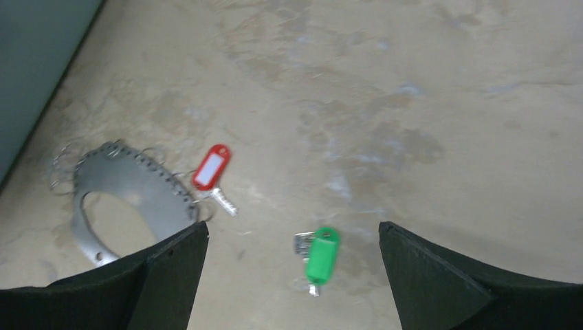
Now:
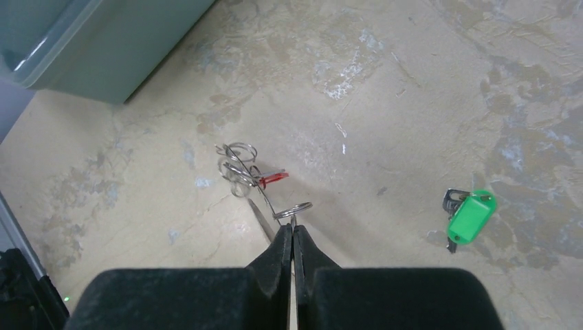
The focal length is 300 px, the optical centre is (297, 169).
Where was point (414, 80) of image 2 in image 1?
[241, 140]
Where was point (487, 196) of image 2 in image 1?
[328, 233]
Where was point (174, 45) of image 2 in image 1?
[12, 162]
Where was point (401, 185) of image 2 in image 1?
[256, 244]
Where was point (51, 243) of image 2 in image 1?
out of view
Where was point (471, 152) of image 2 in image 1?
[306, 194]
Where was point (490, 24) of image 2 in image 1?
[289, 73]
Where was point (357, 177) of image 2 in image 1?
[216, 248]
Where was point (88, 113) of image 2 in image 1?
out of view
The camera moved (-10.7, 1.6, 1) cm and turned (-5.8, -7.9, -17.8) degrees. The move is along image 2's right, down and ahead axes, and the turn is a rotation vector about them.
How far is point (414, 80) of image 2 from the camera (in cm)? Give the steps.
In image 1: (241, 140)
Lens distortion: small
Corrected for the turn = (241, 140) rotated by (5.8, 7.9, 17.8) degrees = (298, 100)
Shift in x = 298 - 414 = -116 px
Pixels from centre = 298 - 297 = 1 px
Depth = (focal length * move right - pixels from centre * move ahead) / shift = (300 * (-10.7) - 1 * 1) / (-116) = (-3210 - 1) / (-116) = -3211 / (-116) = 27.7 cm
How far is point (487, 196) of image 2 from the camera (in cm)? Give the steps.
In image 1: (328, 233)
Lens distortion: small
Corrected for the turn = (328, 233) rotated by (5.8, 7.9, 17.8) degrees = (352, 216)
Shift in x = 352 - 487 = -135 px
Pixels from centre = 352 - 297 = 55 px
Depth = (focal length * move right - pixels from centre * move ahead) / shift = (300 * (-10.7) - 55 * 1) / (-135) = (-3210 - 55) / (-135) = -3265 / (-135) = 24.2 cm
